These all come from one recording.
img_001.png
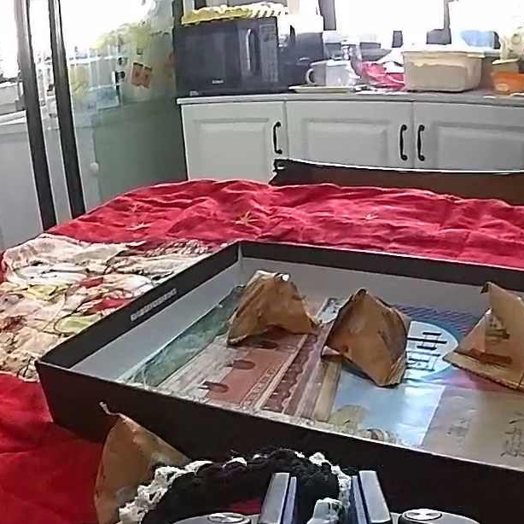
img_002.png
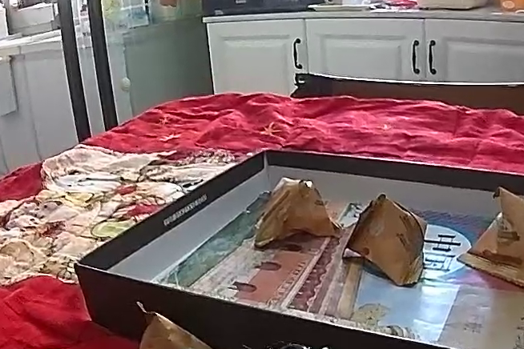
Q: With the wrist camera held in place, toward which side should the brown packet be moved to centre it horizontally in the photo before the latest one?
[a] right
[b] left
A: [b]
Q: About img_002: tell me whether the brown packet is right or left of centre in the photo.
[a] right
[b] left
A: [a]
